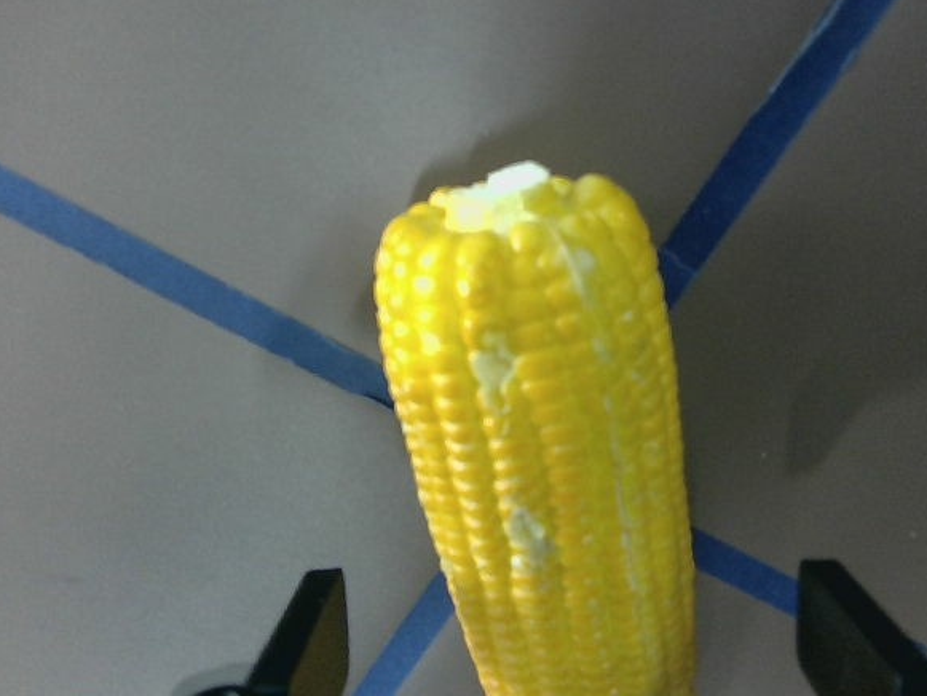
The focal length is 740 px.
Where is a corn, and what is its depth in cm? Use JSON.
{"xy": [527, 348], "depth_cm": 11.4}
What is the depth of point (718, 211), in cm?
15.4
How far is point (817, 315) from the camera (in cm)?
16.2
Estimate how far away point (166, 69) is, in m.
0.145
